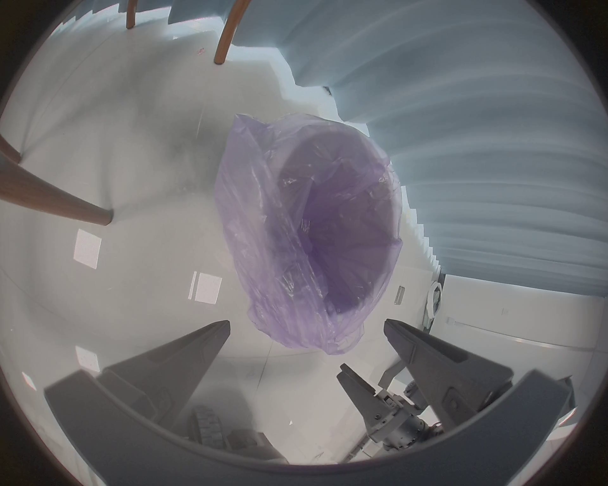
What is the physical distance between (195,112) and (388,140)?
559mm

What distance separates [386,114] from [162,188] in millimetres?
614

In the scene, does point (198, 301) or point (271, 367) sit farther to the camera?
point (271, 367)

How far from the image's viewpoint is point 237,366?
13.67 inches

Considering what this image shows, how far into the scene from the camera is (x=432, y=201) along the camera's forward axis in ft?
2.160

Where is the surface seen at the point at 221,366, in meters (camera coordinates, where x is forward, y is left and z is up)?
(0.320, 0.204, -0.301)

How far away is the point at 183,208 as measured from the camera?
0.264m

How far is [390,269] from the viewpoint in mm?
238

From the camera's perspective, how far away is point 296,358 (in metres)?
0.463

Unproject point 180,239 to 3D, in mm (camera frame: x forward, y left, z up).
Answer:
(265, 234, 9)

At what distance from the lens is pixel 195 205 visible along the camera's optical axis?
27.7 cm

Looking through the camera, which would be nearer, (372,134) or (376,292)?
(376,292)

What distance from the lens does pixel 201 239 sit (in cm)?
29.0

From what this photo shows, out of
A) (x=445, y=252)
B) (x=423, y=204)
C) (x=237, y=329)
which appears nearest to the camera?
(x=237, y=329)

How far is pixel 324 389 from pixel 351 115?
40.81 inches

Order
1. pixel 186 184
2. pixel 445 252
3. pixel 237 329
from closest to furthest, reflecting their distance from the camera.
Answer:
1. pixel 186 184
2. pixel 237 329
3. pixel 445 252

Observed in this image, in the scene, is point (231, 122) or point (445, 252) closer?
point (231, 122)

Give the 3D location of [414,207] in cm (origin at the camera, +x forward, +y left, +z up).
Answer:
(75.9, -58.1, 19.2)

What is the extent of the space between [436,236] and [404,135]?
0.834 meters

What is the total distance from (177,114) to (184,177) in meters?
0.138

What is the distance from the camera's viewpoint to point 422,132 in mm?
367

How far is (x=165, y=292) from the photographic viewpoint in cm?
24.9

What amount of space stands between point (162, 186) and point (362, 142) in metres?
0.339
